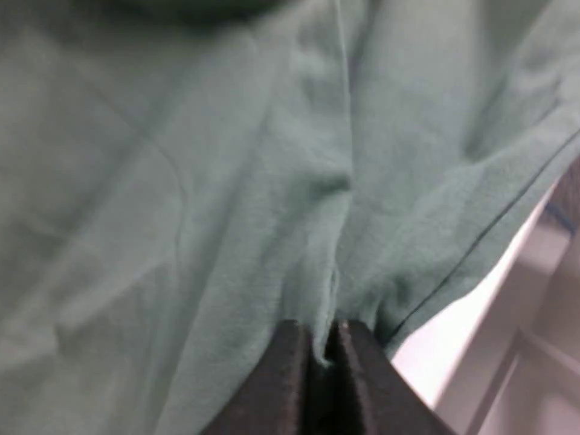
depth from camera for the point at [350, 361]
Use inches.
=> 3.7 inches
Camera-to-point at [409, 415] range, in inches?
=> 3.1 inches
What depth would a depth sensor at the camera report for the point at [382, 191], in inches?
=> 5.0 inches
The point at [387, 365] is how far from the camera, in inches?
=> 3.7 inches
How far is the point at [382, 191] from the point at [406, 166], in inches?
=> 0.4 inches
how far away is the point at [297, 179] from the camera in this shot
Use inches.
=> 4.9 inches
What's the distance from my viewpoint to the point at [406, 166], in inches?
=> 5.2 inches
